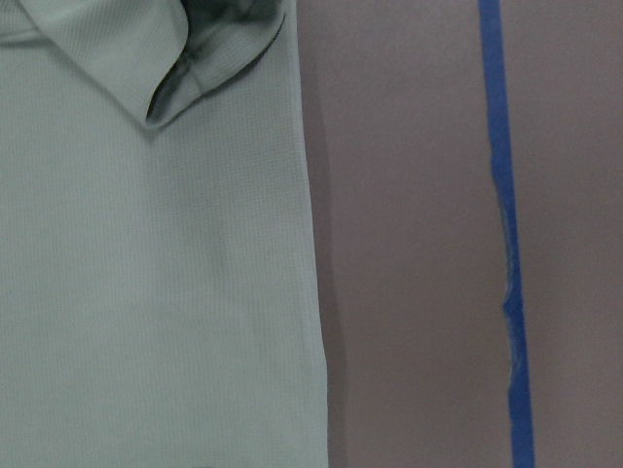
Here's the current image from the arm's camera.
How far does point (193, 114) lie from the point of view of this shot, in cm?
approximately 23.7 centimetres
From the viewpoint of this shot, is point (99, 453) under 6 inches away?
no
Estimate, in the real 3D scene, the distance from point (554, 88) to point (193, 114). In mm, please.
approximately 178 millimetres
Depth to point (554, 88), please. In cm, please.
approximately 21.1 centimetres
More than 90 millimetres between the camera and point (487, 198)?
yes
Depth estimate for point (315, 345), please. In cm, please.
approximately 22.5 centimetres
